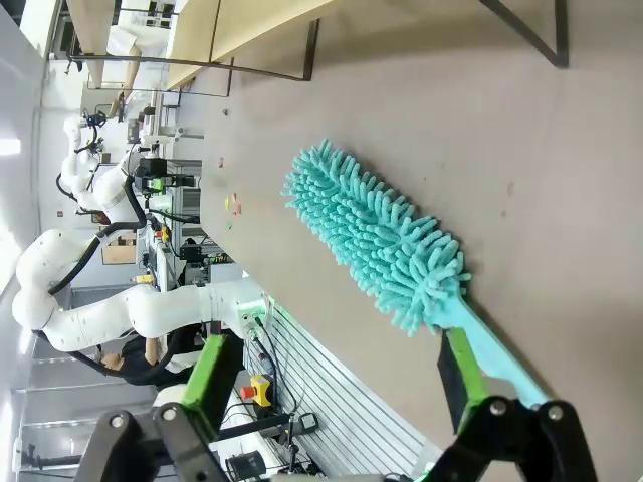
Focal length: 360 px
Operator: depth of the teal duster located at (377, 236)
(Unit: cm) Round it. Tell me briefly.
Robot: Estimated at 38 cm.
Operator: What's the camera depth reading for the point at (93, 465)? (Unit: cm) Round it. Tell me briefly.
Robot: Looks like 7 cm.
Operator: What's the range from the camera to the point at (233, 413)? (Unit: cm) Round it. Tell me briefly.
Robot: Its depth is about 106 cm.
